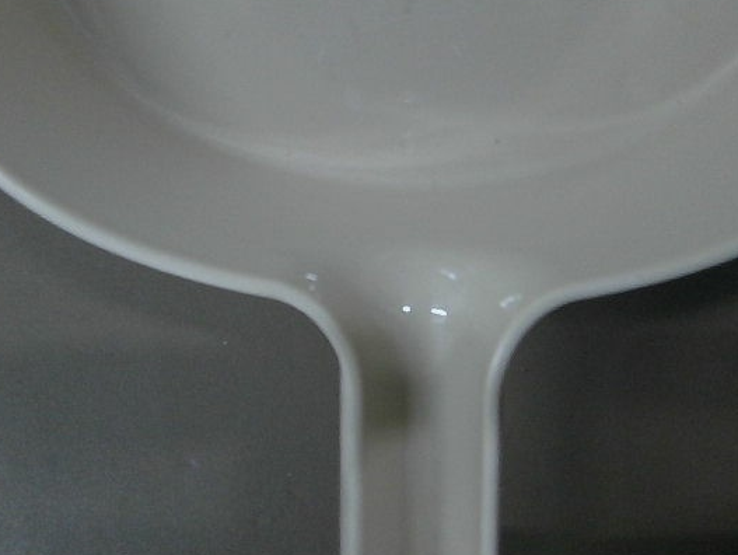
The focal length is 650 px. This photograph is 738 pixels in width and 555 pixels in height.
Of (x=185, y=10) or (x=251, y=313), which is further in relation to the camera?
(x=251, y=313)

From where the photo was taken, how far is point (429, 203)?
164mm

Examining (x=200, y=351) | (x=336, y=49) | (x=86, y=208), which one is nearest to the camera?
(x=86, y=208)

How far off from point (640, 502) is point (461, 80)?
0.145 m

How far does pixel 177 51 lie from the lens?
16.8cm

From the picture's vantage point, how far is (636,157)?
0.164 meters

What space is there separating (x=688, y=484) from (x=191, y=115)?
188 mm

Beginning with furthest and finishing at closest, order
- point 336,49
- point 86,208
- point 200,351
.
point 200,351 > point 336,49 > point 86,208

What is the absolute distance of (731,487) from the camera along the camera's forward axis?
0.209 meters

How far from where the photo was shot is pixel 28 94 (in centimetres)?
15.5

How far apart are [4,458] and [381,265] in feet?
0.452

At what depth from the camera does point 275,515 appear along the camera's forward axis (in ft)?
0.683

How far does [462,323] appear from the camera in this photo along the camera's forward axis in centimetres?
15.4

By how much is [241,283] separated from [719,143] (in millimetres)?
118

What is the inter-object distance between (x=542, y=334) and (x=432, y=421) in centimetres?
5.5

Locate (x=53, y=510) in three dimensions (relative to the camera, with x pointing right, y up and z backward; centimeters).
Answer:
(-10.1, -7.5, -20.6)

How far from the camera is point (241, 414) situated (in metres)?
0.197

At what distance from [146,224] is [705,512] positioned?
19.4cm

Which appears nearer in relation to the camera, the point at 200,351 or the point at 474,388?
the point at 474,388

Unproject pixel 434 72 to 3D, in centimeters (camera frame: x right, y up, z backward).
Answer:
(1.7, 5.3, -16.8)

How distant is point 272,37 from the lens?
0.548 ft

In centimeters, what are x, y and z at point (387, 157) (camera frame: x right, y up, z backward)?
(0.5, 3.1, -17.0)

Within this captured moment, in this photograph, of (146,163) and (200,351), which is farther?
(200,351)
